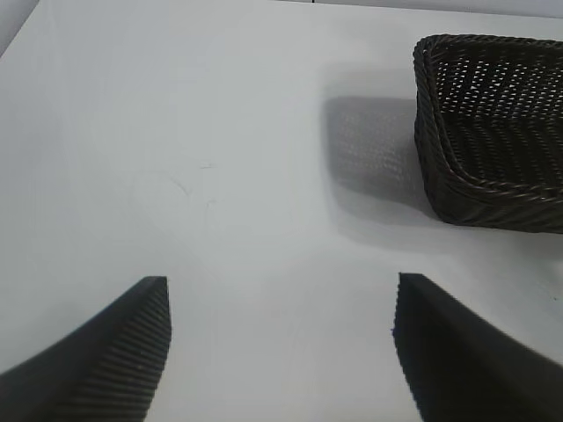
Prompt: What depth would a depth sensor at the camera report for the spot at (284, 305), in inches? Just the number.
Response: 14.7

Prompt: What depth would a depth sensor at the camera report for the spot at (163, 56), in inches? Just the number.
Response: 22.1

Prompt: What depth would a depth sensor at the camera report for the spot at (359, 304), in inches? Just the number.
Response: 14.9

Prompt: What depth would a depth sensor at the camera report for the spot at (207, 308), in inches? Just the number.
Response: 14.4

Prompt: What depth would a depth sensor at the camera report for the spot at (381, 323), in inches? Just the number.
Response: 14.6

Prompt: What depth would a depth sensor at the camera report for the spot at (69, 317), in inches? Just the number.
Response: 13.9

